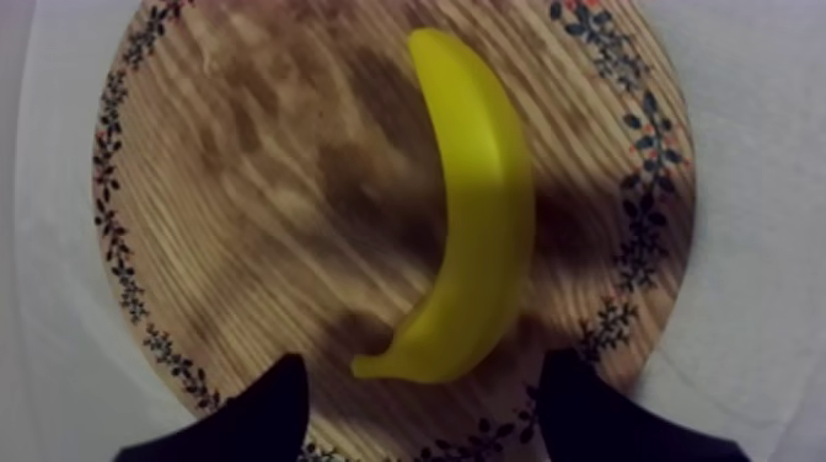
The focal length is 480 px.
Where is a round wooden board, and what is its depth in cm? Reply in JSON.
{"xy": [271, 214], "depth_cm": 23.2}
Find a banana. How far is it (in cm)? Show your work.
Location: (451, 331)
Endpoints: (428, 382), (485, 63)
Span in the image = sqrt((485 - 428)**2 + (382 - 63)**2) = 324 px
True span ~ 14.0 cm
Depth = focal length * true span / span in the image = 480 * 14.0 / 324 = 20.7 cm
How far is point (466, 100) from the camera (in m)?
0.174
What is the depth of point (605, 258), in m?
0.192
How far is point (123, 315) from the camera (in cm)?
27.1
